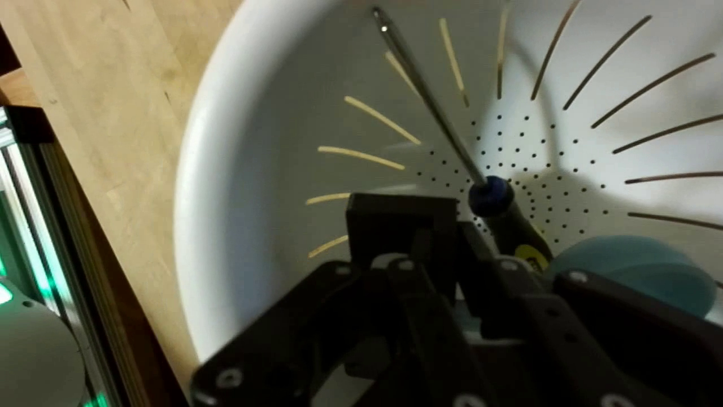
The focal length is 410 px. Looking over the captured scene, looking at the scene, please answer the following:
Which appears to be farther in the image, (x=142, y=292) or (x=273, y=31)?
(x=142, y=292)

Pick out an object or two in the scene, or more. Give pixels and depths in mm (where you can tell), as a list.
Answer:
- black block (403, 204): 172 mm
- screwdriver (434, 107)

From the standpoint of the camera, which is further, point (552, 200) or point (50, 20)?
point (50, 20)

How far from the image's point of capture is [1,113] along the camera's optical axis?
0.394 meters

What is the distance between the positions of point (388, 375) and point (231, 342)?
3.6 centimetres

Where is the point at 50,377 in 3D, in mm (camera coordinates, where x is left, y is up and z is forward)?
(307, -168, 405)

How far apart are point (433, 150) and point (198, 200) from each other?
15.1cm

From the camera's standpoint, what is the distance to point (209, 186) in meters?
0.156

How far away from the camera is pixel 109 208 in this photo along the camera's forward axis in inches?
14.03

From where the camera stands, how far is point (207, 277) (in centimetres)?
16.3

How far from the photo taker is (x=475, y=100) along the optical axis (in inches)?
9.57

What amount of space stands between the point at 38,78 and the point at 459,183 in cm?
36.1

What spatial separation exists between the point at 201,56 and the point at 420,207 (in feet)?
0.781

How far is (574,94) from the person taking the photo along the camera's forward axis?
0.741ft

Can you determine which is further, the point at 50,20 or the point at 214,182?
the point at 50,20

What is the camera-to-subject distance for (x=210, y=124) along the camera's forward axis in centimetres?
14.9

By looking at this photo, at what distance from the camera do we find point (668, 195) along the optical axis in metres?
0.215

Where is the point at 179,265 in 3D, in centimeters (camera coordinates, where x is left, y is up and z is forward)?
(7.2, -2.4, 16.2)
